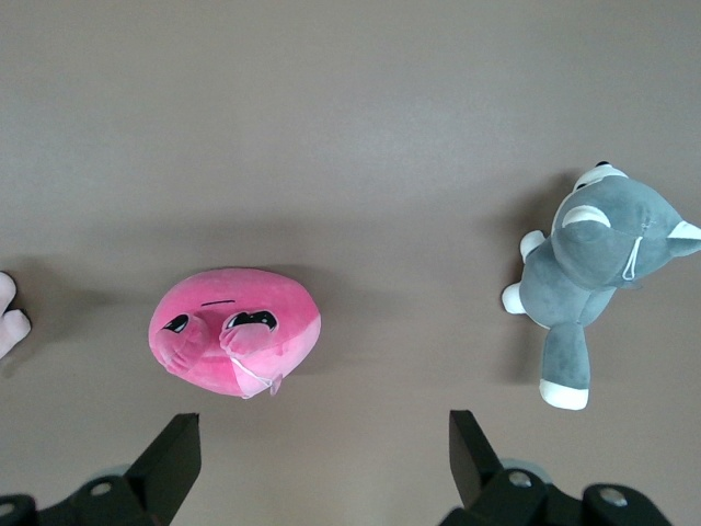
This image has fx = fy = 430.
Relative to where the gripper currently aims, the pale plush at pixel 617,232 lies twenty-six centimetres to the right and six centimetres up.
The distance from the fingertips to the pink toy at pixel 232,329 is twenty-three centimetres.
The forward distance from the fingertips along the gripper's pointing direction to the pale plush at pixel 617,232 is twenty-four centimetres.
